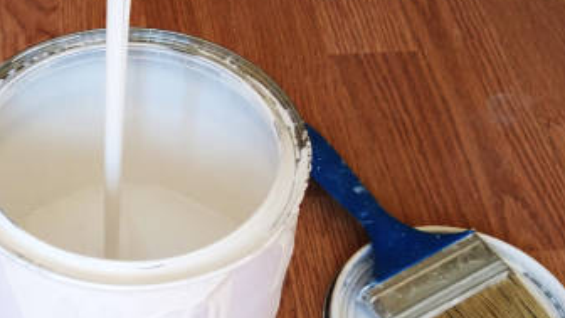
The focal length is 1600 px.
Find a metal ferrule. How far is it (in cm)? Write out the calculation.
Pixel: (436, 285)
Opposite edges: (377, 313), (496, 254)
Size in pixels = √((496 - 377)² + (313 - 254)²) = 133 px
Actual size ≈ 7.6 cm
Distance = focal length × actual size / size in pixels = 1600 × 7.6 / 133 = 91.4 cm
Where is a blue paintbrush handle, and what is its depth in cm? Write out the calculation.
Pixel: (372, 214)
Opposite edges: (305, 123), (419, 261)
Size in pixels = √((419 - 305)² + (261 - 123)²) = 179 px
Actual size ≈ 10.5 cm
Distance = focal length × actual size / size in pixels = 1600 × 10.5 / 179 = 93.9 cm
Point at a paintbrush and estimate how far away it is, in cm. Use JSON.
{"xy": [446, 296], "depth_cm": 90.5}
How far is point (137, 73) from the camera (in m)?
0.833
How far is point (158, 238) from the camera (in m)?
0.881
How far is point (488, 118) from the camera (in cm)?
104.0
